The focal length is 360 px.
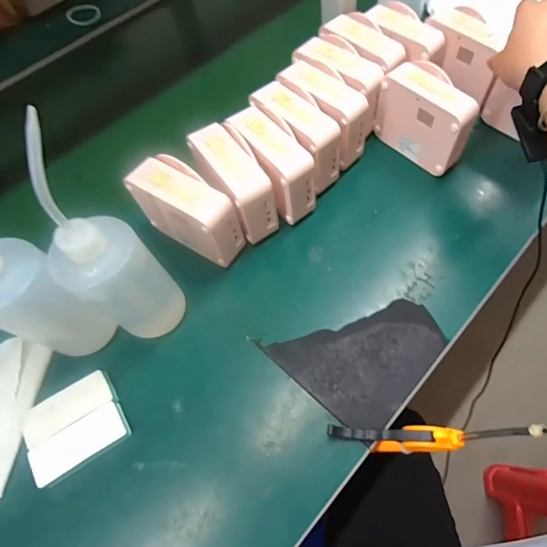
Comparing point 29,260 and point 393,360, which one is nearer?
point 29,260

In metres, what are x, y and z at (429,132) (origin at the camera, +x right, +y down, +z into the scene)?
(0.209, -0.182, 0.464)

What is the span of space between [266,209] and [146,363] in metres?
0.227

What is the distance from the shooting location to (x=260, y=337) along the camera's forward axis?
16.97 inches

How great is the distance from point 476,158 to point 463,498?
87.4 cm

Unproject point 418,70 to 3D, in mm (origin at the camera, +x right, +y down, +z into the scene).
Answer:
(191, -259, 464)

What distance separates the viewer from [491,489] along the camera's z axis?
2.801ft

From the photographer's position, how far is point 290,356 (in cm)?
41.4

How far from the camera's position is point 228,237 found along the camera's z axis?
0.444 m

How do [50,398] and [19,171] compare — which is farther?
[19,171]

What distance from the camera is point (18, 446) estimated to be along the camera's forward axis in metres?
0.410

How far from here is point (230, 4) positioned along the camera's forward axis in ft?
3.125

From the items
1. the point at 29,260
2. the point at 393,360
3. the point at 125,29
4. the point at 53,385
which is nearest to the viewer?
the point at 29,260

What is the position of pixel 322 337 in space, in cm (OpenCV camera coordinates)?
(6.2, 7.7, 41.9)

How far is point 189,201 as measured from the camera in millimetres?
415

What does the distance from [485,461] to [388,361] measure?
2.632 ft

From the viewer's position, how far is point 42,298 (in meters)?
0.358

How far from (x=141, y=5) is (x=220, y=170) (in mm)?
608

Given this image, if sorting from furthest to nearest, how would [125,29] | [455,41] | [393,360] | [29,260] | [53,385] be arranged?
[125,29] → [455,41] → [53,385] → [393,360] → [29,260]

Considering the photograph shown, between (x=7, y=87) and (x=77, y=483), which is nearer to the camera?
(x=77, y=483)

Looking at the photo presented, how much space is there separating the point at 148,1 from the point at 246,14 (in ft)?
0.896

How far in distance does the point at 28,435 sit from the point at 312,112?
0.476 meters

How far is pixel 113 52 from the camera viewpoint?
80.5 cm
